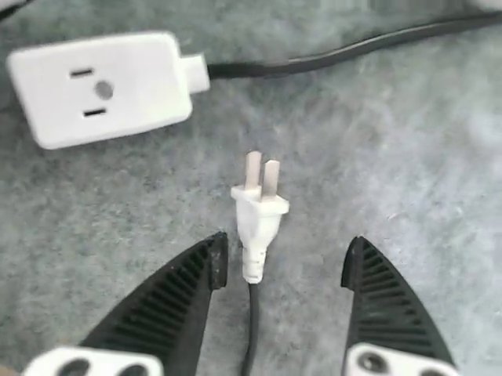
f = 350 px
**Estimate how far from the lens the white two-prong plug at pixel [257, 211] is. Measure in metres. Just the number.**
0.132

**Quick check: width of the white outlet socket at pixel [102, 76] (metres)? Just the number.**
0.029

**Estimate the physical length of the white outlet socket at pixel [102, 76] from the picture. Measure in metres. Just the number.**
0.056

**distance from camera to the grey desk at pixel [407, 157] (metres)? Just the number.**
0.155

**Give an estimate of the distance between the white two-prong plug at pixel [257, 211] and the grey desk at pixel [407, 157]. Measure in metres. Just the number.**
0.073

